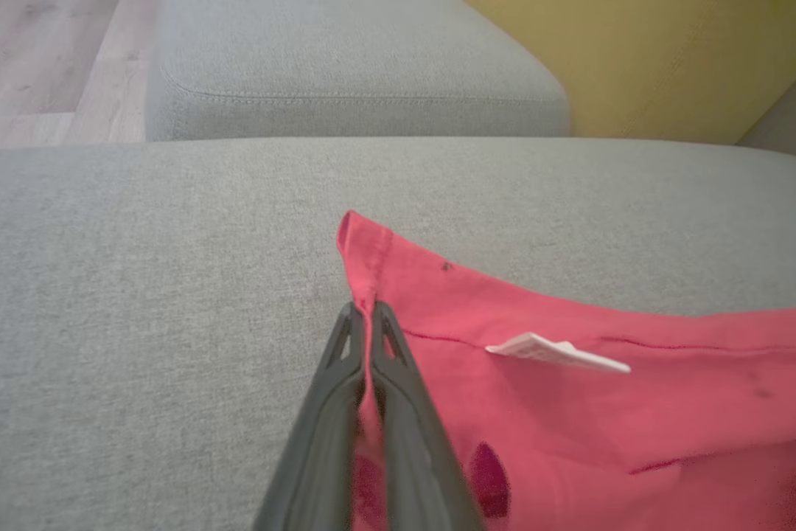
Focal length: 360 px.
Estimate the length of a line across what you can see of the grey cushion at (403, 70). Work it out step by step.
True size ≈ 51.6 cm
Endpoints: (150, 70), (546, 70)
Size in pixels = 546 − 150 = 396 px
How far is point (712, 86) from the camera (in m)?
0.452
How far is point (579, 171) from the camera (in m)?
0.267
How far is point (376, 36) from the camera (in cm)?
43.2
